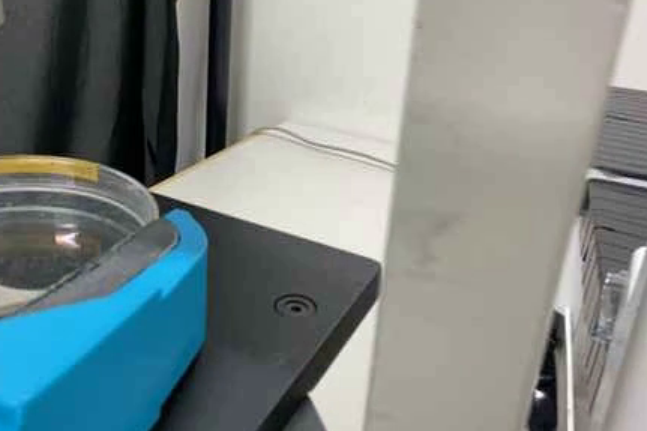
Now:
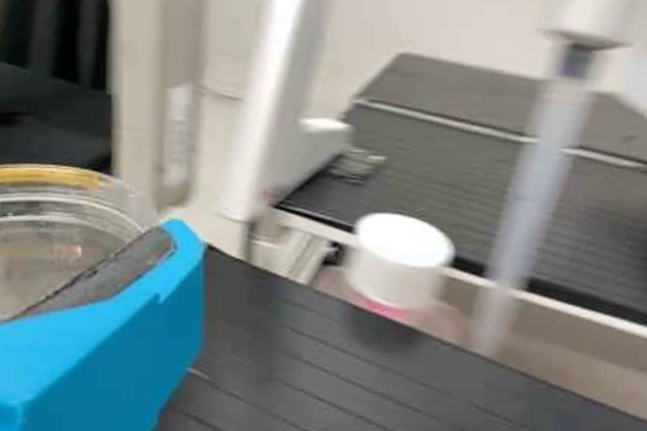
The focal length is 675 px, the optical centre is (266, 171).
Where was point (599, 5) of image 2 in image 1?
out of view
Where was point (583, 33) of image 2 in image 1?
out of view
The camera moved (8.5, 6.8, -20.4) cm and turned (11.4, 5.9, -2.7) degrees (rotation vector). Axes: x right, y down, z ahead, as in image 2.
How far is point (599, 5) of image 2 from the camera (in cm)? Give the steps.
In image 1: out of view, so can't triangulate
Depth ≈ 25.8 cm
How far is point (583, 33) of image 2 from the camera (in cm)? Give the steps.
In image 1: out of view, so can't triangulate
Depth ≈ 26.2 cm
